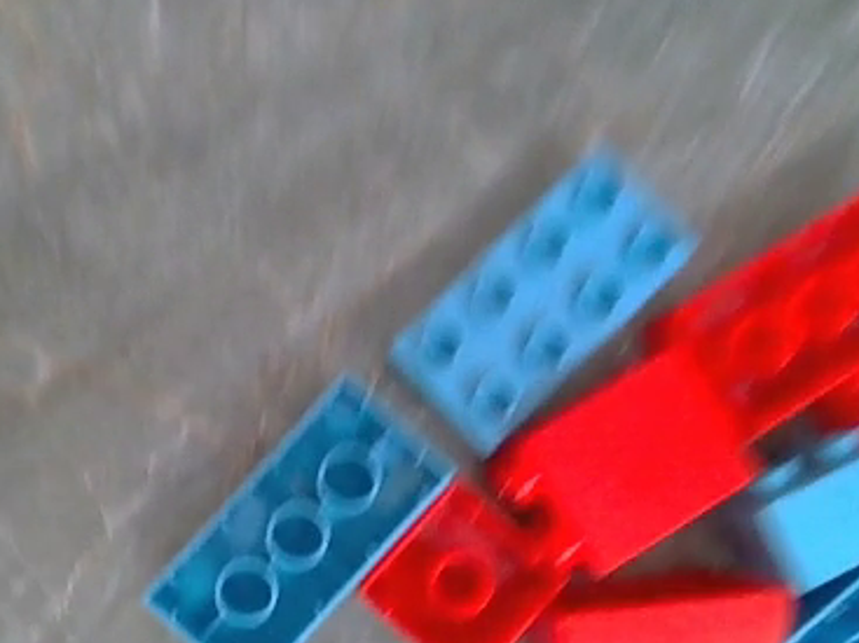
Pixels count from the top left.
how long the studded light blue brick seen at (581, 263) in real life
A: 4.3cm B: 6.7cm
Answer:
B
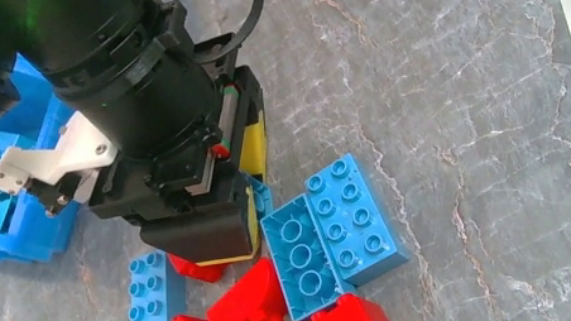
how long the blue lego seen at (363, 247) in real life
A: 6.5cm B: 4.6cm C: 2.2cm D: 3.2cm
Answer:
A
